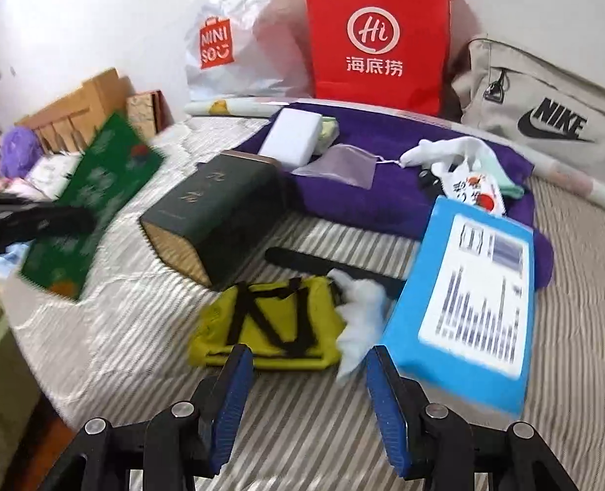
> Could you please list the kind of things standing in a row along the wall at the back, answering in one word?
Bags
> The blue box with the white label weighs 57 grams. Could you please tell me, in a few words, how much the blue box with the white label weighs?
57 grams
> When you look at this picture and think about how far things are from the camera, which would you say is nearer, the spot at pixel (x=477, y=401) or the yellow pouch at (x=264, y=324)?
the spot at pixel (x=477, y=401)
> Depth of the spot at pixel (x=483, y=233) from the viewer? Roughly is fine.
19 cm
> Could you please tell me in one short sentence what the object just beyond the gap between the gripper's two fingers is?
It is a yellow pouch with black straps.
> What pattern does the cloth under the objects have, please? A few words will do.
Narrow light and dark stripes
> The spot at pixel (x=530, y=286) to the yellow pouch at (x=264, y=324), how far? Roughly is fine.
19 cm
